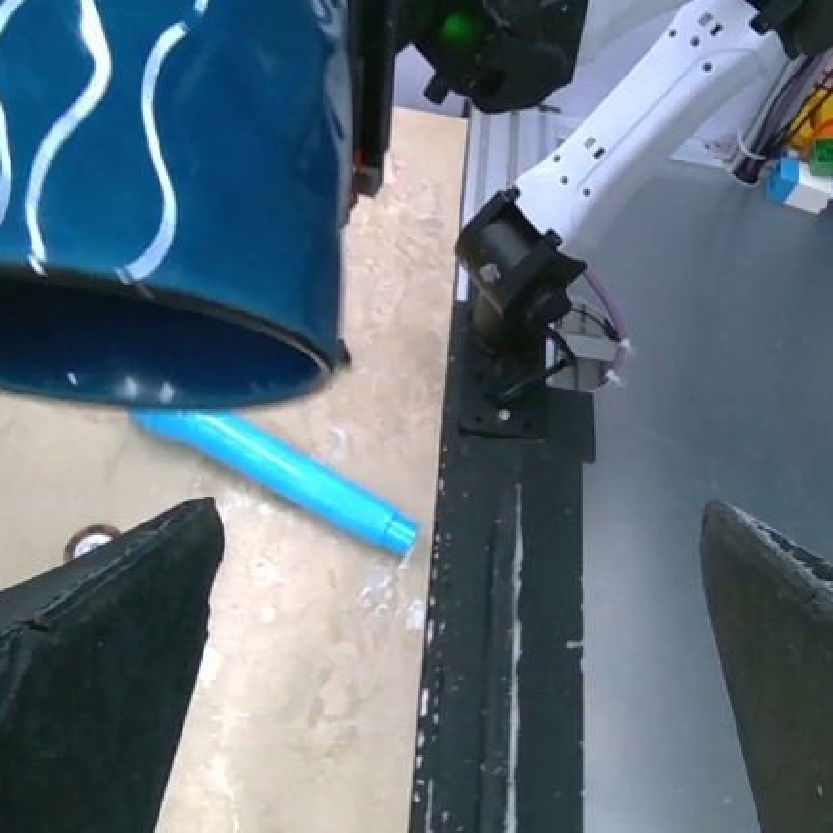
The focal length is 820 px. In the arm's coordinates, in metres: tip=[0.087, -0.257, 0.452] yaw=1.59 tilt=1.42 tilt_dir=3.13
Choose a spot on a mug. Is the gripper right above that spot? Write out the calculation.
Mug: pixel (71, 211)
Going straight down, the gripper lands at: (360, 796)
Offset right in the image ≈ -0.063 m
Offset up in the image ≈ 0.023 m
Image right, in the arm's axes = (cos(yaw), sin(yaw)) = (cos(1.59), sin(1.59)) = (-0.019, 1.000)
Image up, in the arm's axes = (-sin(yaw), cos(yaw)) = (-1.000, -0.019)
Move = offset right · image right + offset up · image up = -0.063 · (-0.019, 1.000) + 0.023 · (-1.000, -0.019) = (-0.022, -0.063) m
Goal = tip + move = (0.087, -0.257) + (-0.022, -0.063) = (0.065, -0.320) m
Distance to move = √((-0.022)² + (-0.063)²) = 0.067 m
Lined up (within 0.02 m)? 0.067 ≥ 0.02, so no
